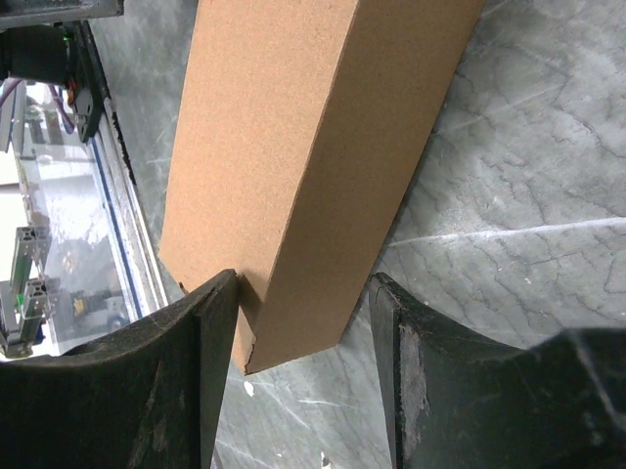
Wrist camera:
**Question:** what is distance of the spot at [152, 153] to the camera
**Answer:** Approximately 328mm.

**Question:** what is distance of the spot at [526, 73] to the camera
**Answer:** Approximately 121mm.

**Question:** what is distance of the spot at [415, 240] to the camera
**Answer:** Approximately 154mm.

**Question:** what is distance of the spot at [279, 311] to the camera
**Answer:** Approximately 143mm.

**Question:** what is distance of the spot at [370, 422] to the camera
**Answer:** Approximately 177mm.

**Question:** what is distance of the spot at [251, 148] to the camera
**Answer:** Approximately 135mm.

